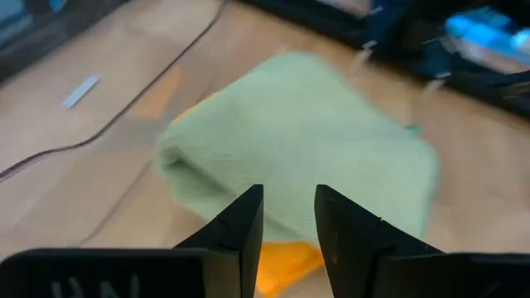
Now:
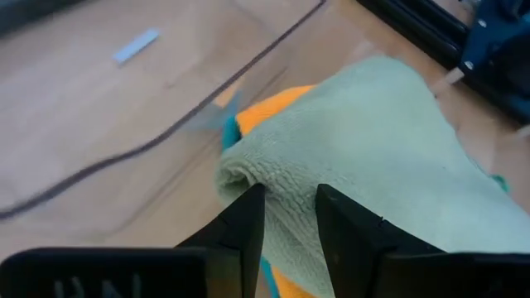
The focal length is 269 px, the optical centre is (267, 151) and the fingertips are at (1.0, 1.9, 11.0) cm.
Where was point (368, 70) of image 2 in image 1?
[275, 65]
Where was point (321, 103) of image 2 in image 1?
[237, 95]
